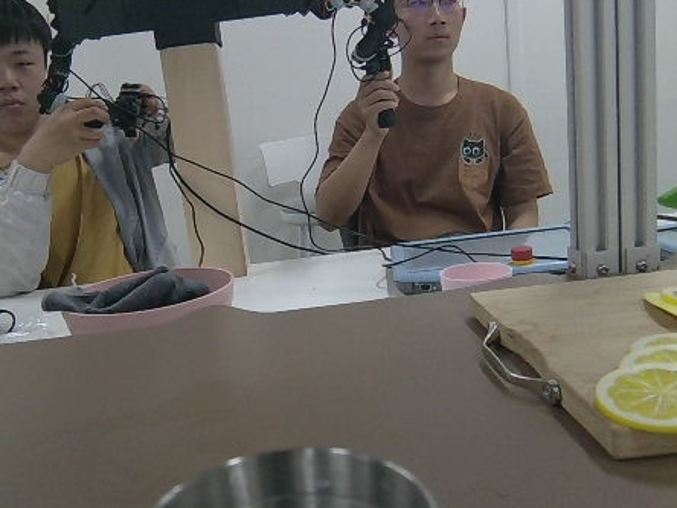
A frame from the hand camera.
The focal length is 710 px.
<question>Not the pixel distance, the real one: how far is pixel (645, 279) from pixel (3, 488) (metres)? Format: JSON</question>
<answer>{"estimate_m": 0.461}</answer>
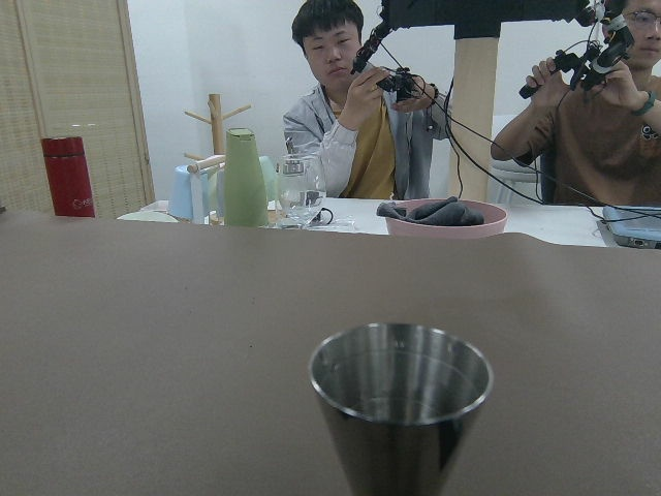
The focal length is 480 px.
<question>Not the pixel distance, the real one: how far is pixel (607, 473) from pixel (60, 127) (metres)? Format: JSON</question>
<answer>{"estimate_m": 1.773}</answer>
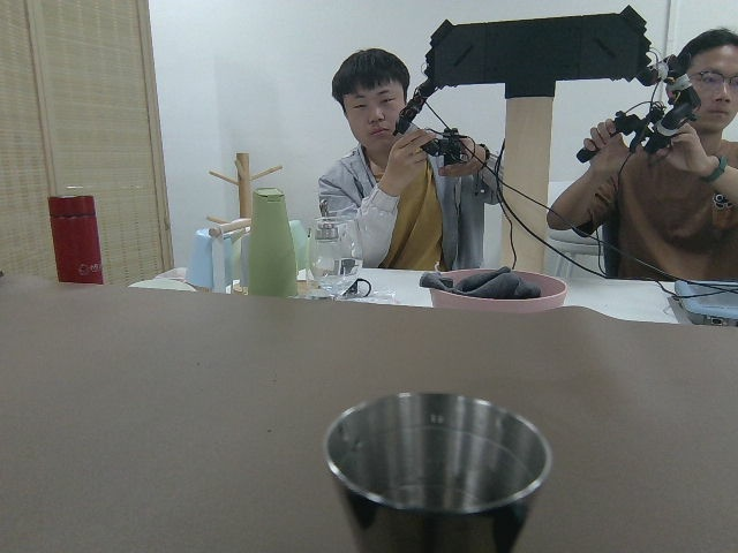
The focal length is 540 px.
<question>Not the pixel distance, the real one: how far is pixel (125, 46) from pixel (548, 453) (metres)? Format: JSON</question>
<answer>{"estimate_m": 1.977}</answer>
